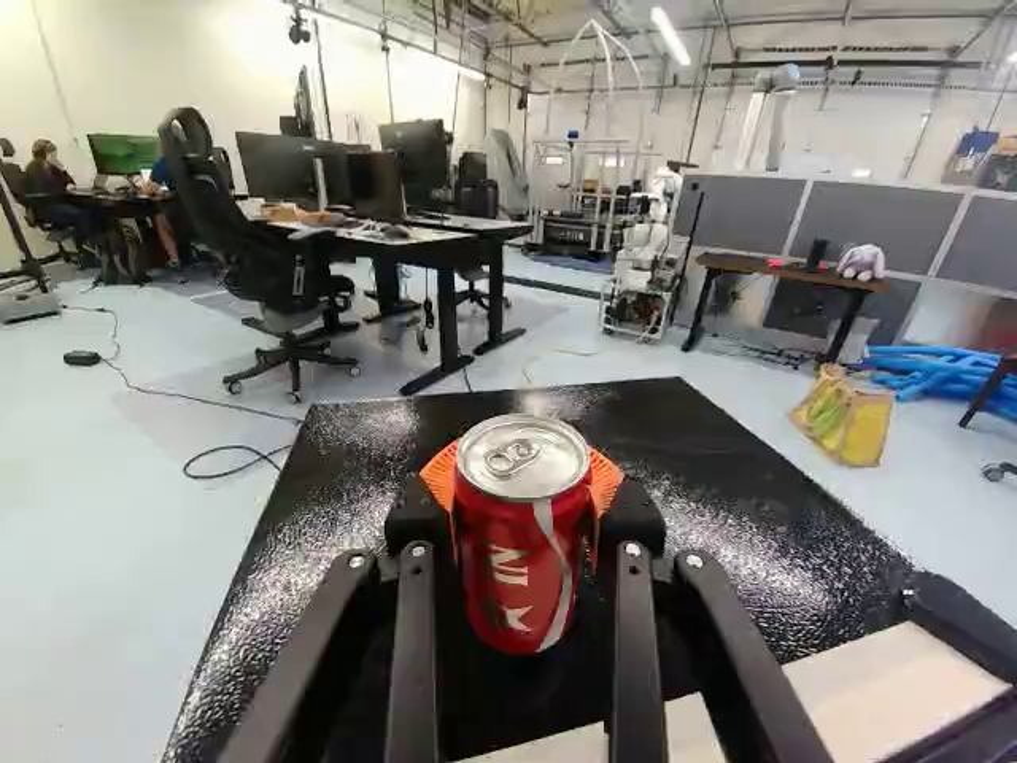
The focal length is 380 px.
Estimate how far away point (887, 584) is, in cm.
25.5
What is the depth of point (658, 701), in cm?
8.5
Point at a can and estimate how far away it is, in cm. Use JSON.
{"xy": [520, 464], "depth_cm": 15.2}
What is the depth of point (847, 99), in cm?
538.4
